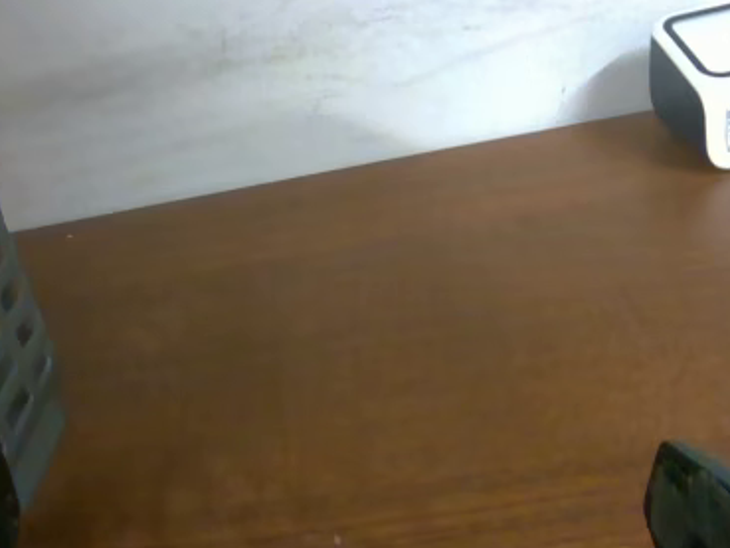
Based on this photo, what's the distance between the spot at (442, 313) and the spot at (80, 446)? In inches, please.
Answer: 9.0 inches.
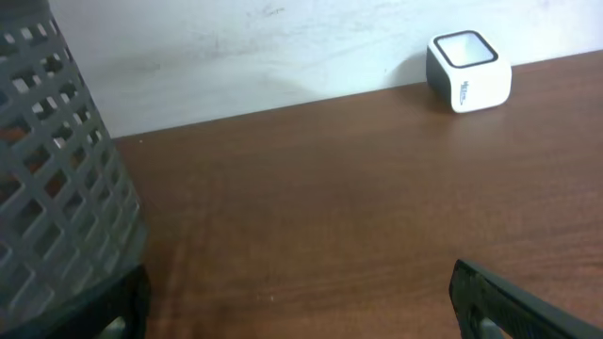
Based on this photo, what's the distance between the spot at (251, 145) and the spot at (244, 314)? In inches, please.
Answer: 11.7 inches.
